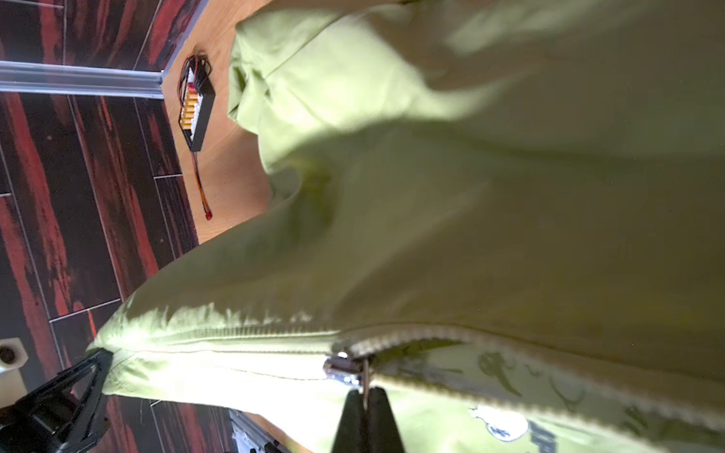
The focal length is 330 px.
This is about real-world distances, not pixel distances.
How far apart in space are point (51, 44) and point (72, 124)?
159 millimetres

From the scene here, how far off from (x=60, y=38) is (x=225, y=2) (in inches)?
12.87

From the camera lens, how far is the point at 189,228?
0.789 metres

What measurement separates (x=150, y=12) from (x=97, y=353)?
484 mm

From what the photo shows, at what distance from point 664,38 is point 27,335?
89.4 cm

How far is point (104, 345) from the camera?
33.7 cm

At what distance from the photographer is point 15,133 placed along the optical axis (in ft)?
1.956

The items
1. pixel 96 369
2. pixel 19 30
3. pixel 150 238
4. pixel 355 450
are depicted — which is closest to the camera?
pixel 355 450

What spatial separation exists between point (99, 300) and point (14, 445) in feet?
1.428

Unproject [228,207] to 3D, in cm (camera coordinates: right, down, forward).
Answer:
(-23.5, -3.2, 56.6)

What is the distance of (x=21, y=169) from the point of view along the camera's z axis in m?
0.598

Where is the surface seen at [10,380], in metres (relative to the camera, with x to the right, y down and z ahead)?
(-0.364, 0.149, 0.338)

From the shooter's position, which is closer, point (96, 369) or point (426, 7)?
point (426, 7)

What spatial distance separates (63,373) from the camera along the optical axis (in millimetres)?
332

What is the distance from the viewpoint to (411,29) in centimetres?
17.0

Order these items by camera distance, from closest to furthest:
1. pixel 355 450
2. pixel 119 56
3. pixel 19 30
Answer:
pixel 355 450, pixel 19 30, pixel 119 56

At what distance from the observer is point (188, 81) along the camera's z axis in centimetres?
53.0

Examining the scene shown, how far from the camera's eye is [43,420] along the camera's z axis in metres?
0.313

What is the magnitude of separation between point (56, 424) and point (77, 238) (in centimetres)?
45.6

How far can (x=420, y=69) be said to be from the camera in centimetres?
15.8

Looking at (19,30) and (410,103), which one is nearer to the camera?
(410,103)

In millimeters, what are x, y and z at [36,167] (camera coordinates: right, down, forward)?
(-617, -105, 612)

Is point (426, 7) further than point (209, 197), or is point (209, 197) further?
point (209, 197)
